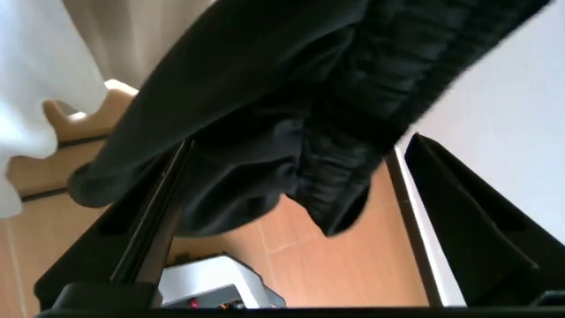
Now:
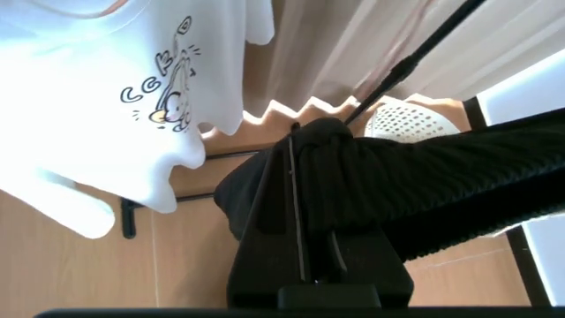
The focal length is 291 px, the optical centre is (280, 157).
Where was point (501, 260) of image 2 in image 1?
[390, 215]
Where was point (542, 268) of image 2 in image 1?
[419, 217]
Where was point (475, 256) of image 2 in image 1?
[369, 215]
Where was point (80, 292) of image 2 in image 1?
out of view
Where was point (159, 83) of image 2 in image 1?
out of view
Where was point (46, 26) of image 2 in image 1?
out of view
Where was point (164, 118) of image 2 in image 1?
out of view
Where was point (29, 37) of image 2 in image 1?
out of view
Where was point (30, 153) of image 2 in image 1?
out of view
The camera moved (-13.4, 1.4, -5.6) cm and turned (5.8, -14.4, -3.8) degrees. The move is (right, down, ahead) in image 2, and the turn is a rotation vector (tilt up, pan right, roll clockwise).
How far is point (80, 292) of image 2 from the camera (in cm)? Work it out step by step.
In image 1: out of view, so can't triangulate
Depth: about 105.3 cm
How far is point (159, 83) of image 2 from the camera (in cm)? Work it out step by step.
In image 1: out of view, so can't triangulate
Depth: about 43.1 cm
